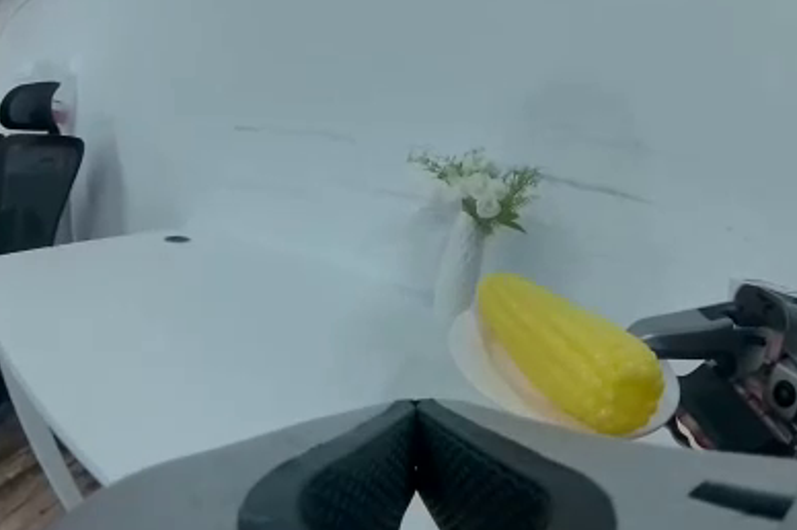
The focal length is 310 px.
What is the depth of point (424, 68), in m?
0.637
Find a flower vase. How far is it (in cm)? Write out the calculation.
Position in the image: (461, 261)
Edges: (447, 320), (472, 220)
Apparent size = sqrt((472 - 447)^2 + (320 - 220)^2) = 103 px
Physical size ≈ 18.5 cm
Depth = focal length * physical size / apparent size = 310 * 18.5 / 103 = 55.7 cm
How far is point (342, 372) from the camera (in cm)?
36.3
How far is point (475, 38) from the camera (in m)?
0.602
